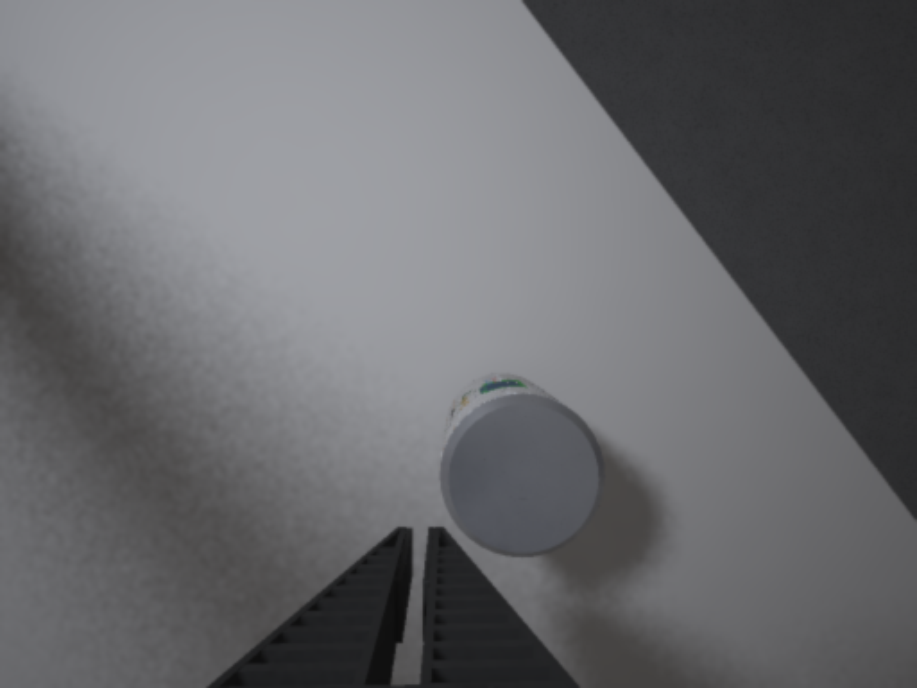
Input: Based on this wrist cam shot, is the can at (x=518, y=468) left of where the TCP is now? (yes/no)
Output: No
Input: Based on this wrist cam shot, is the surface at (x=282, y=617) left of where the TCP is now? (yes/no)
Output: Yes
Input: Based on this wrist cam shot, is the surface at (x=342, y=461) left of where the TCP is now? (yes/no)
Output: Yes
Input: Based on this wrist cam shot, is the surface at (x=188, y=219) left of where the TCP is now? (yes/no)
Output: Yes
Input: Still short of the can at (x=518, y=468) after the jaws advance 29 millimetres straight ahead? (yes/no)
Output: Yes
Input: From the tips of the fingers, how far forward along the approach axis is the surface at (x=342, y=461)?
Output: 15.2 centimetres
